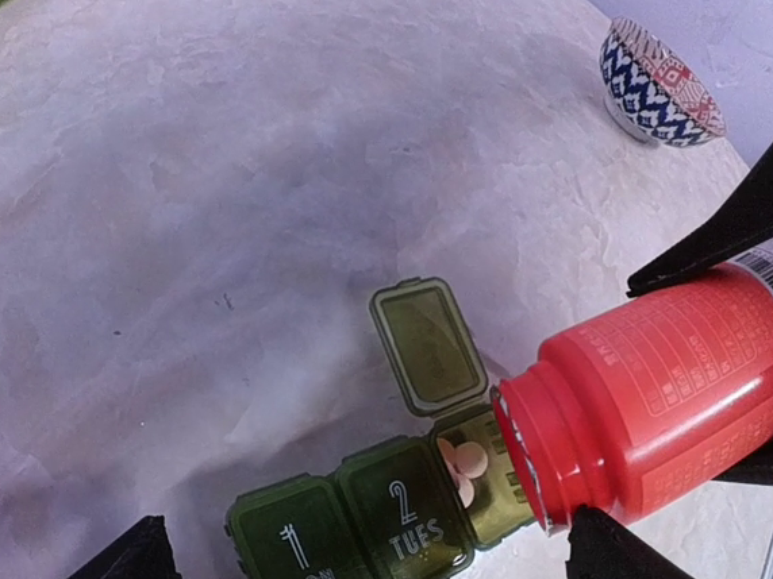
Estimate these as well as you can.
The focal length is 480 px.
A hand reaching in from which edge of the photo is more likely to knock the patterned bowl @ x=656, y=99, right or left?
Right.

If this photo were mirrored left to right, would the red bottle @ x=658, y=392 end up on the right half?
No.

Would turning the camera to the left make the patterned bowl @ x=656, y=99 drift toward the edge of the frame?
Yes.

